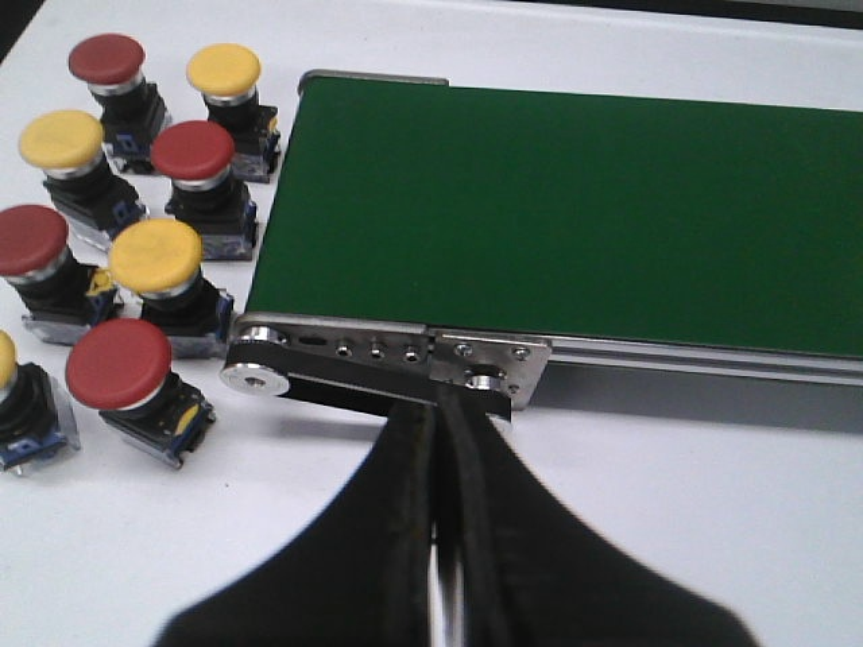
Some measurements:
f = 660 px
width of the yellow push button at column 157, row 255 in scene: 3.7 centimetres.
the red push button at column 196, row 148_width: 3.8 centimetres.
